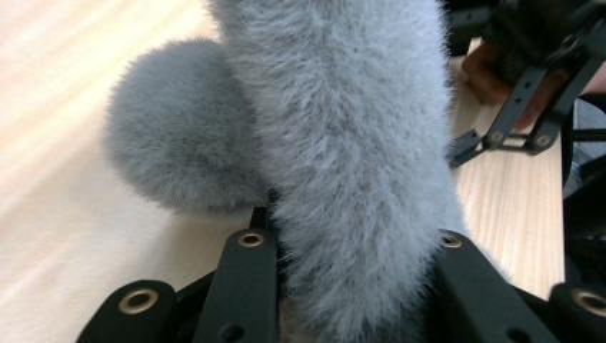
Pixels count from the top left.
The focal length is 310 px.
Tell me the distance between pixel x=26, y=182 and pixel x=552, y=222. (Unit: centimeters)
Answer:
32.5 centimeters.
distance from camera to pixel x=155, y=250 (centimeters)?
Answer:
14.5 centimeters.
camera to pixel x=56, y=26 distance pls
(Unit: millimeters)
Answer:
182 millimeters.
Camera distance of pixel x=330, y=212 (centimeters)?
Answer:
6.5 centimeters.
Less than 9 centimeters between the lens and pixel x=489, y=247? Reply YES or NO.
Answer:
NO.
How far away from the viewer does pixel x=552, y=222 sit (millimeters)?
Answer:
228 millimeters.
